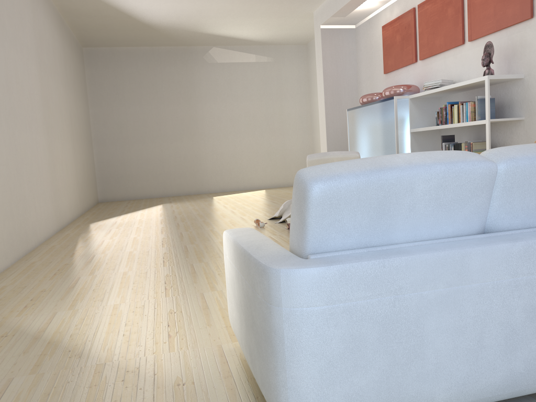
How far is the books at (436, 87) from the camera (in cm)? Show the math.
Edge pixels: (423, 89), (447, 85)
Real size ≈ 32.5 cm
Size in pixels = √((447 − 423)² + (89 − 85)²) = 24 px
Focal length ≈ 460 px
Depth = focal length × real size ÷ size in pixels = 460 × 32.5 ÷ 24 = 622.9 cm
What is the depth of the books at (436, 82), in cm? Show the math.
Edge pixels: (424, 83), (453, 81)
Real size ≈ 38.7 cm
Size in pixels = √((453 − 424)² + (83 − 81)²) = 29 px
Depth = focal length × real size ÷ size in pixels = 460 × 38.7 ÷ 29 = 613.9 cm
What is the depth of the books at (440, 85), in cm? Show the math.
Edge pixels: (423, 86), (452, 83)
Real size ≈ 38.9 cm
Size in pixels = √((452 − 423)² + (86 − 83)²) = 29 px
Depth = focal length × real size ÷ size in pixels = 460 × 38.9 ÷ 29 = 617.0 cm
